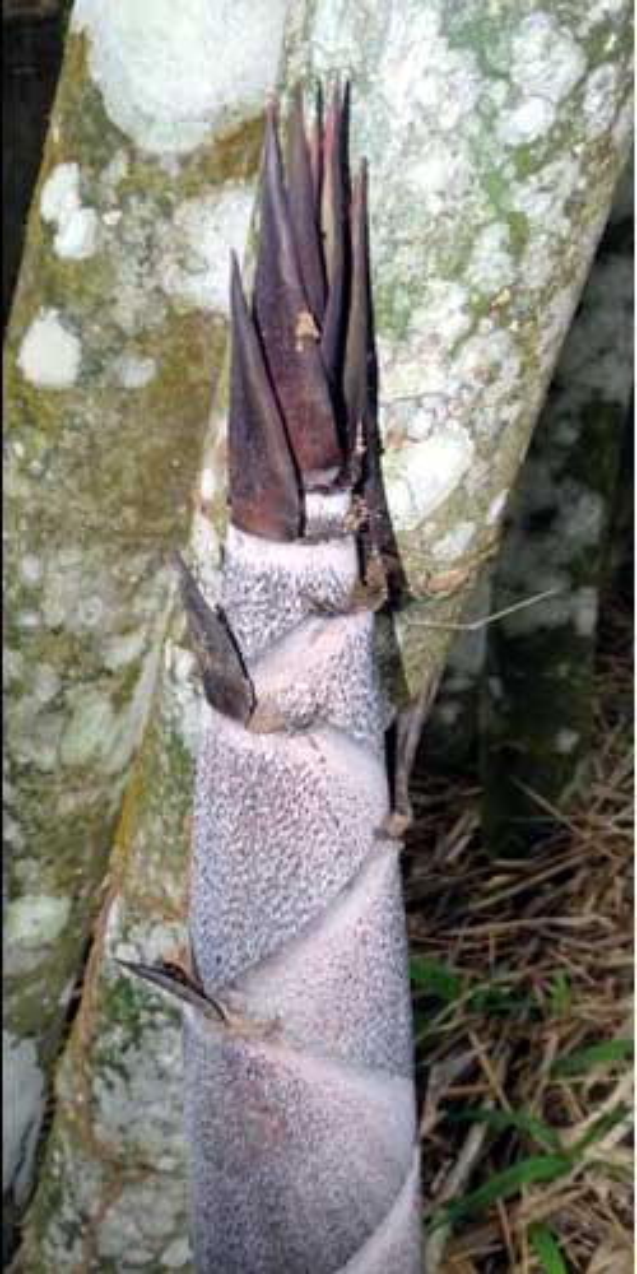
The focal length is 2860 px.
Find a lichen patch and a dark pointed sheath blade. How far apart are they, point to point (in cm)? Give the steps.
Lichen patch: at (49, 352), depth ≈ 160.6 cm
Dark pointed sheath blade: at (365, 380), depth ≈ 110.6 cm
Offset in the image plane ≈ 18.0 cm
Depth offset = 160.6 - 110.6 = 50.0 cm
Distance = √(offset in the image plane² + depth offset²) = √(18.0² + 50.0²) = 53.1 cm
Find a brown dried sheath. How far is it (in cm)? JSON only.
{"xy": [291, 332], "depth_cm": 107.8}
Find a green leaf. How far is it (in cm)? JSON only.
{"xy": [510, 1183], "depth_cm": 181.4}
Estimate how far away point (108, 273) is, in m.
1.542
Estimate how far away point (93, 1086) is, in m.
1.451
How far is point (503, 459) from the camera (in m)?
1.229
